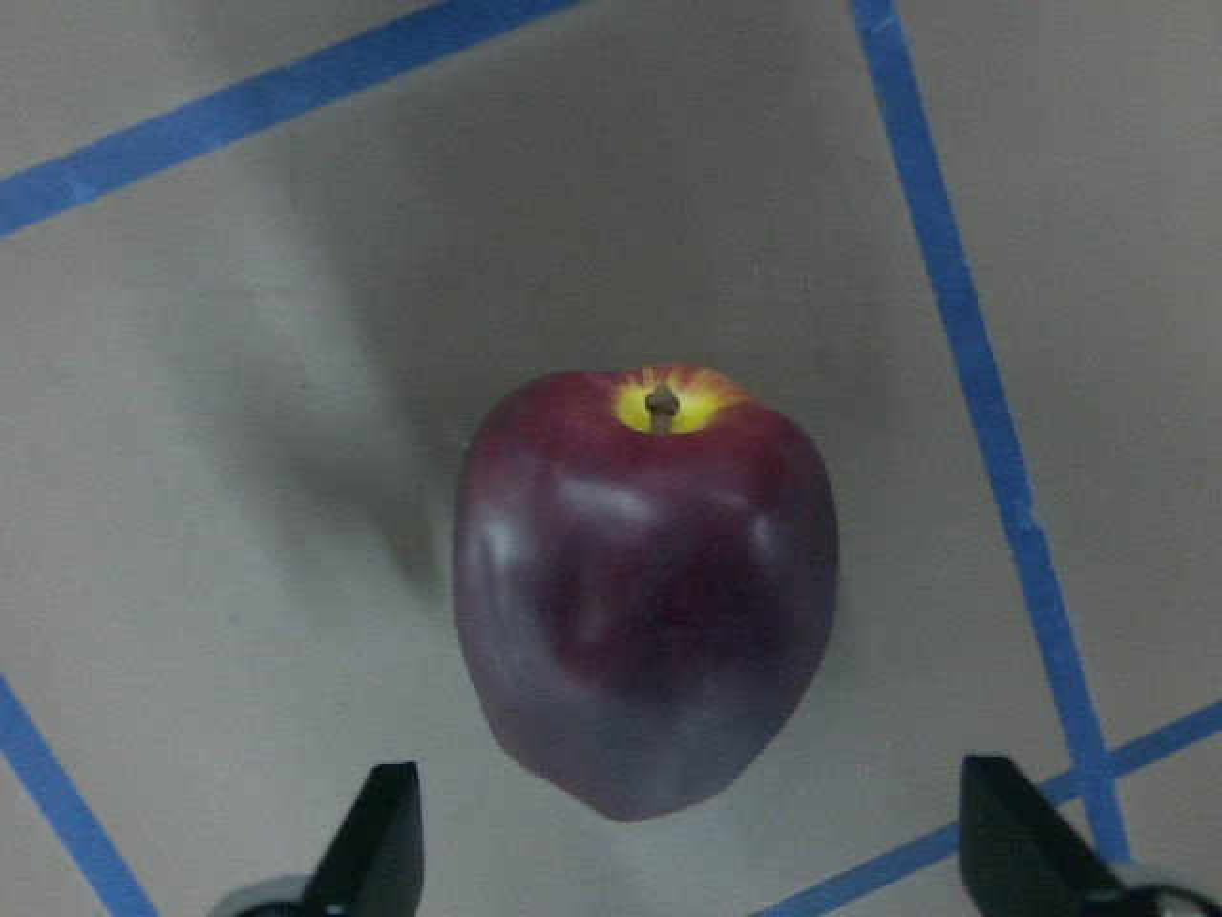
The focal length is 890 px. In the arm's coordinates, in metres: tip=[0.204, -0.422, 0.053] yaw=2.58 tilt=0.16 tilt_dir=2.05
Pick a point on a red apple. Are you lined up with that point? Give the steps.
Red apple: at (646, 526)
Going straight down, the gripper lands at: (684, 779)
Gap right in the image ≈ -0.007 m
Gap up in the image ≈ 0.049 m
Image right, in the arm's axes = (cos(yaw), sin(yaw)) = (cos(2.58), sin(2.58)) = (-0.846, 0.533)
Image up, in the arm's axes = (-sin(yaw), cos(yaw)) = (-0.533, -0.846)
Move = gap right × image right + gap up × image up = -0.007 × (-0.846, 0.533) + 0.049 × (-0.533, -0.846) = (-0.020, -0.045) m
New position = tip + move = (0.204, -0.422) + (-0.020, -0.045) = (0.184, -0.467) m
Length of the move = √((-0.020)² + (-0.045)²) = 0.049 m
Lined up (within 0.02 m)? 0.049 ≥ 0.02, so no
